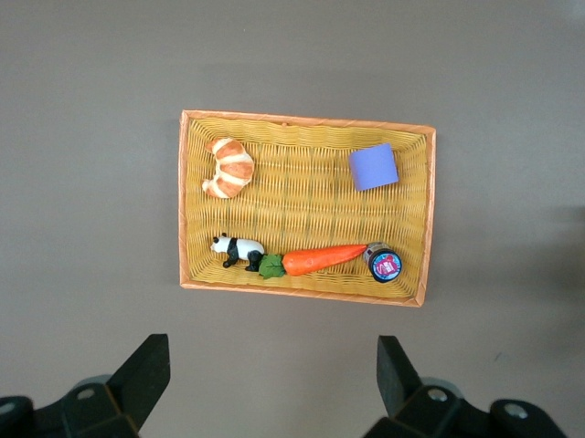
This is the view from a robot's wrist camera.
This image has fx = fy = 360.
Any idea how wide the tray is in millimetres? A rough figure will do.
around 277 mm
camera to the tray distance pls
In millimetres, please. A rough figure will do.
around 540 mm
